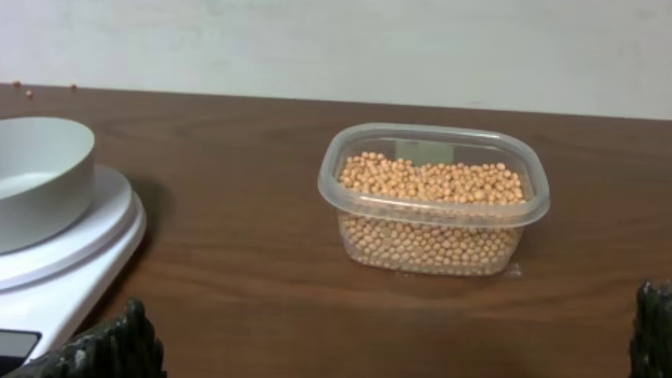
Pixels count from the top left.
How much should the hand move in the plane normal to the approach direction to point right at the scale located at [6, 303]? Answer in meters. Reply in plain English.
The alignment correction needed for the scale located at [6, 303] in the end effector's frame is 0.226 m to the left and 0.116 m down.

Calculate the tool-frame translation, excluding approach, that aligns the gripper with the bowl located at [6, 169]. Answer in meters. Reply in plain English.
The sideways and vertical offset from the gripper's axis to the bowl located at [6, 169] is 0.282 m to the left and 0.071 m down.

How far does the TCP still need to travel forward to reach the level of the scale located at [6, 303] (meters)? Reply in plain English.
0.152 m from the fingertips.

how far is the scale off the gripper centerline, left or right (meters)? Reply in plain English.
Looks like 0.226 m to the left.

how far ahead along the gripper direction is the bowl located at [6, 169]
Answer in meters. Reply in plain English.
The bowl located at [6, 169] is 0.248 m ahead.

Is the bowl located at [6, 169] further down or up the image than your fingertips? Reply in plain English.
The bowl located at [6, 169] is further up in the image.

